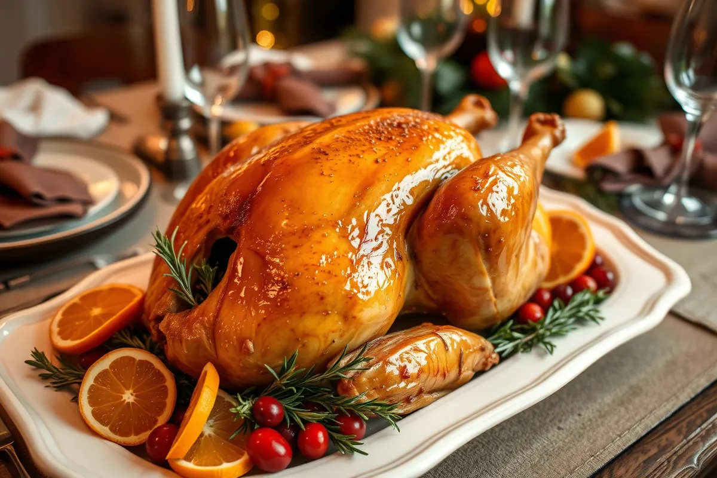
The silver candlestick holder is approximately 8 cm in width.
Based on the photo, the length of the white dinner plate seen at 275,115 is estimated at 25 cm.
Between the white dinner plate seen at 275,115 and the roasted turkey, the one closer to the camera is the roasted turkey.
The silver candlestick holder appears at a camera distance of 125 cm.
